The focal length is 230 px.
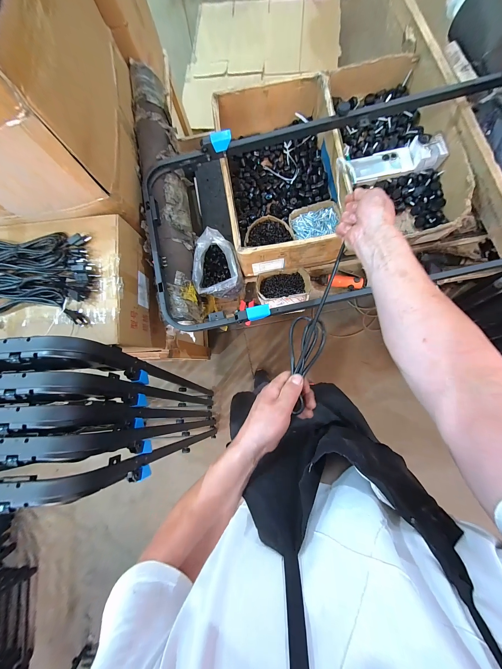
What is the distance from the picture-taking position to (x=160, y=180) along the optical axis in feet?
2.155

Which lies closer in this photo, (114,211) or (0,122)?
(0,122)

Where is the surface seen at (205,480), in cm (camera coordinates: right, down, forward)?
(-6.9, 22.2, 35.3)

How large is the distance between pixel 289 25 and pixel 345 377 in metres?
2.273

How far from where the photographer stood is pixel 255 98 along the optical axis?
0.724 metres

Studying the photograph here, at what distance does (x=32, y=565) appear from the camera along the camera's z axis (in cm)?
142.5

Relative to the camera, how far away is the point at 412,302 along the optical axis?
320 millimetres

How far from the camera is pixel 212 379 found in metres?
1.494

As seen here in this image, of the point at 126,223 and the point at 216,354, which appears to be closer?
the point at 126,223

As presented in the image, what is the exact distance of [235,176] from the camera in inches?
32.81

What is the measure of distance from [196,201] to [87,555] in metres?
2.117

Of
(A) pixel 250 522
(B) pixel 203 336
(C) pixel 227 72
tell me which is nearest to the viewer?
(A) pixel 250 522

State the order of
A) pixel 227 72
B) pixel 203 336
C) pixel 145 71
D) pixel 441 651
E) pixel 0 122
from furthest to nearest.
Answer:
1. pixel 227 72
2. pixel 203 336
3. pixel 145 71
4. pixel 0 122
5. pixel 441 651

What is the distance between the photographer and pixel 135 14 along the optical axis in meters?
0.726

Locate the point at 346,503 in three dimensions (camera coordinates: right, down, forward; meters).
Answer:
(0.107, 0.189, 0.260)

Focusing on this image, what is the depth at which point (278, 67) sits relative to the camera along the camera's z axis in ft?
5.303

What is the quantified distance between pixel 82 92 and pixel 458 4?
3.857 feet

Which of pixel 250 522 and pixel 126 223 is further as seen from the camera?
pixel 126 223

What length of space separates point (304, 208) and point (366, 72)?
19.27 inches

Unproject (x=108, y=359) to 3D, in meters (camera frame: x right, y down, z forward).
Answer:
(-0.334, 0.058, 0.544)

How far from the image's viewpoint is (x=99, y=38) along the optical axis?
1.787ft

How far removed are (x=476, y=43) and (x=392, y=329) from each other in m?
1.050

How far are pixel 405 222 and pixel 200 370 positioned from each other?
1.259 metres
